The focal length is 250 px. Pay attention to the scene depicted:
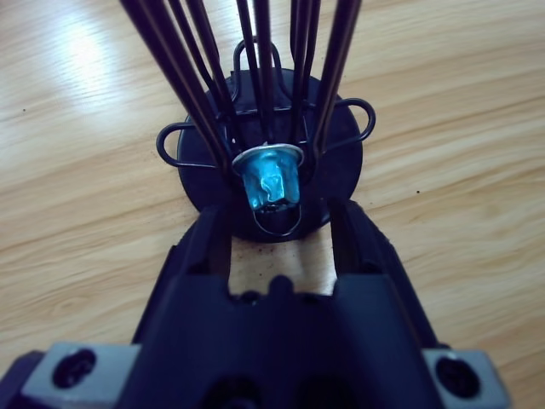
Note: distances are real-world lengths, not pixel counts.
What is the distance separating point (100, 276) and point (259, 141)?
12.1 centimetres

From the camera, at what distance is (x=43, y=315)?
0.462ft

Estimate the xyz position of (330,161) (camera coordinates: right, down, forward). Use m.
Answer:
(0.030, -0.033, 0.150)

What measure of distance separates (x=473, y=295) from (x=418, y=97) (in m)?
0.126

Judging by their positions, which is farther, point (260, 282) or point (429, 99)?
point (429, 99)

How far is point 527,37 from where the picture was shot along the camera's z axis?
0.577ft

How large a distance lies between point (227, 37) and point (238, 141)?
86 millimetres

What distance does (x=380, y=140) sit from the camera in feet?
0.525

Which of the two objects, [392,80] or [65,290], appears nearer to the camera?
[65,290]

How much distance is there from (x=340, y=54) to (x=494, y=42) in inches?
7.62

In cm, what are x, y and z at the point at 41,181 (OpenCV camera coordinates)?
(-15.0, -2.2, 15.6)

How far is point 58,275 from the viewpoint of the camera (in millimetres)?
145

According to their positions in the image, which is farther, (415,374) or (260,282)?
(260,282)

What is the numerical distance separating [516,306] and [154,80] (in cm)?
26.2

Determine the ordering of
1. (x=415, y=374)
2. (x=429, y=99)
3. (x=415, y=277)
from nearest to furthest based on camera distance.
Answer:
(x=415, y=374) → (x=415, y=277) → (x=429, y=99)

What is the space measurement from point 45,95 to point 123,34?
0.068 m

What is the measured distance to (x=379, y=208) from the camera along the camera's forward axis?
0.151 metres

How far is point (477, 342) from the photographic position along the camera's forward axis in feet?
0.447

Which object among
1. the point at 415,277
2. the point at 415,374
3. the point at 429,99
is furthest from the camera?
the point at 429,99

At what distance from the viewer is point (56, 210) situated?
153 millimetres

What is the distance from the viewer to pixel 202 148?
14.9 centimetres

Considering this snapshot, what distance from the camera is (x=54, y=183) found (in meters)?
0.156

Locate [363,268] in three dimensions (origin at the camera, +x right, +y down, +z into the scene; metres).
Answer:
(0.024, 0.015, 0.071)
